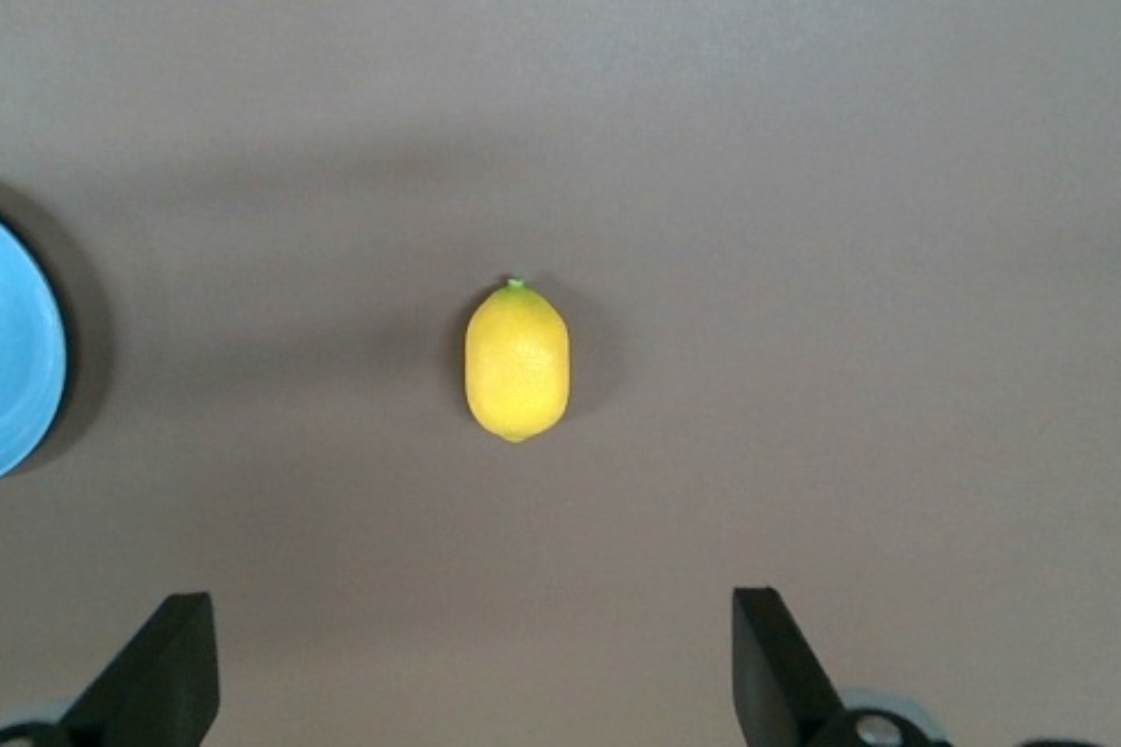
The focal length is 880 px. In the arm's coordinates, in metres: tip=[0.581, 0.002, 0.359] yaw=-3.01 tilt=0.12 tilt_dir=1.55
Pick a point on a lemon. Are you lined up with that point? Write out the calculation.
Lemon: at (516, 346)
Spot straight below the gripper: (520, 240)
Error right in the picture ≈ -0.002 m
Error up in the picture ≈ -0.047 m
Picture right, in the arm's axes = (cos(yaw), sin(yaw)) = (cos(-3.01), sin(-3.01)) = (-0.991, -0.131)
Picture up, in the arm's axes = (-sin(yaw), cos(yaw)) = (0.131, -0.991)
Move = error right × picture right + error up × picture up = -0.002 × (-0.991, -0.131) + (-0.047) × (0.131, -0.991) = (-0.004, 0.047) m
New position = tip + move = (0.581, 0.002) + (-0.004, 0.047) = (0.577, 0.049) m
Distance to move = √((-0.004)² + 0.047²) = 0.047 m
Lined up (within 0.02 m)? 0.047 ≥ 0.02, so no
